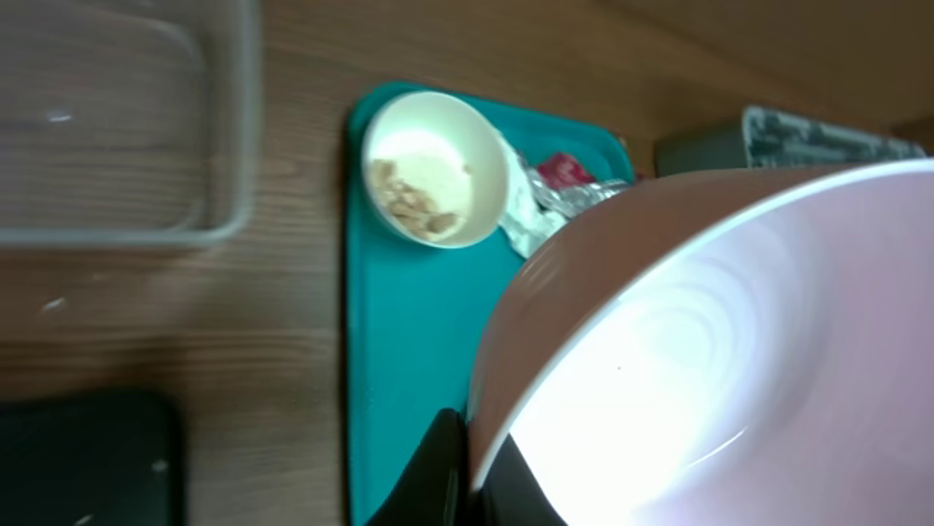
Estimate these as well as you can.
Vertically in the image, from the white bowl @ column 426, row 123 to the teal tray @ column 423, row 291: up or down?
down
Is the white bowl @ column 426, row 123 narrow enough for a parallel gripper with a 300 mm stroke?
Yes.
